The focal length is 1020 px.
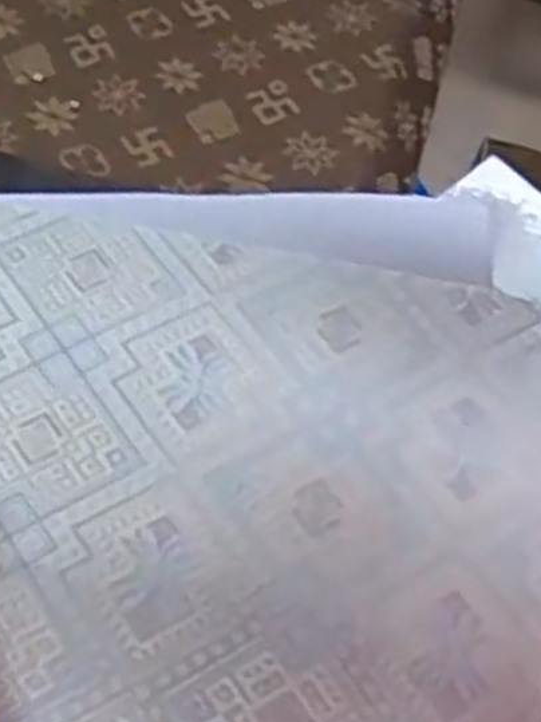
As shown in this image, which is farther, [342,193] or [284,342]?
[342,193]

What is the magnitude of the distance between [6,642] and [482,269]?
0.769 ft

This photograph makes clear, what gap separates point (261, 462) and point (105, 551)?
2.49 inches

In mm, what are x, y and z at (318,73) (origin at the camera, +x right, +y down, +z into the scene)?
(23, -138, 478)

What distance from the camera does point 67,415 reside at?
369mm

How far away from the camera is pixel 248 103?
46.5 centimetres

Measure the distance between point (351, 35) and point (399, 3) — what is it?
0.114ft

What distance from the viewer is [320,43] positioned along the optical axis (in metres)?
0.487

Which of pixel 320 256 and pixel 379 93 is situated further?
pixel 379 93

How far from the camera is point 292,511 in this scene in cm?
36.4

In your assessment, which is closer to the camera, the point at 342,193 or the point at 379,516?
the point at 379,516

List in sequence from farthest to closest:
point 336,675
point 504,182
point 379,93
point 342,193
point 504,182 > point 379,93 > point 342,193 > point 336,675

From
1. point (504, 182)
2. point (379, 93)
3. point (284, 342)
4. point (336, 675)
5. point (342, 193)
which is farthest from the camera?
point (504, 182)

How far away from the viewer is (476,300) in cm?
41.7

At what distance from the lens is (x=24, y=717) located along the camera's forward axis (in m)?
0.319

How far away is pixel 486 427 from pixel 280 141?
0.160 metres

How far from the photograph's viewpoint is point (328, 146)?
457 mm

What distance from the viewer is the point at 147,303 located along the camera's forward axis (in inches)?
15.45

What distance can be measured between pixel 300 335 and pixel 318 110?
129mm

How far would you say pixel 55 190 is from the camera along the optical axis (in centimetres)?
41.8

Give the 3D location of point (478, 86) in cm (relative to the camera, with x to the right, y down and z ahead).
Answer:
(31.0, -40.9, 150.4)

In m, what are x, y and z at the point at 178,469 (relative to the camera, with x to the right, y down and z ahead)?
(-0.033, 0.038, 0.364)

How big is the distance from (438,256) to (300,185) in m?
0.069
